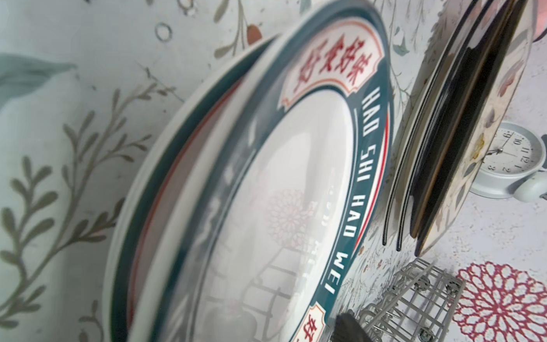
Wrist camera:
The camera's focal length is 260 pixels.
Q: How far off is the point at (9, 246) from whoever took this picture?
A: 0.067 m.
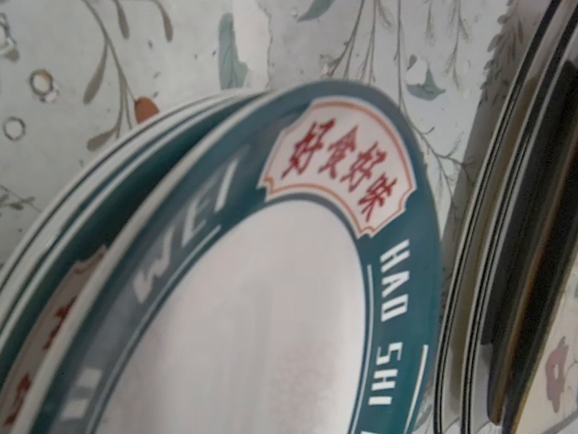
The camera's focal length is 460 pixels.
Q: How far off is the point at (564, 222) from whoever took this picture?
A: 0.240 m.
